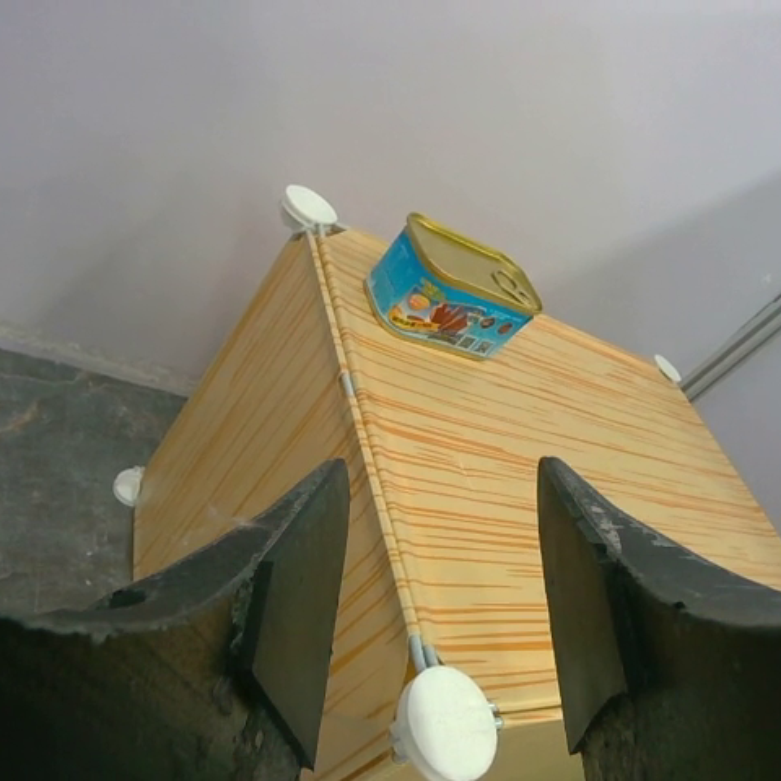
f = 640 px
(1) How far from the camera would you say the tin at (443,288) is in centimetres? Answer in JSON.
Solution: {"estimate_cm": 34.1}
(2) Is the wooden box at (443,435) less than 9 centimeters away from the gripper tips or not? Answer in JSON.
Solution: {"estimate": false}
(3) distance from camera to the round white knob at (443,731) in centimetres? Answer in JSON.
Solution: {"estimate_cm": 19.7}
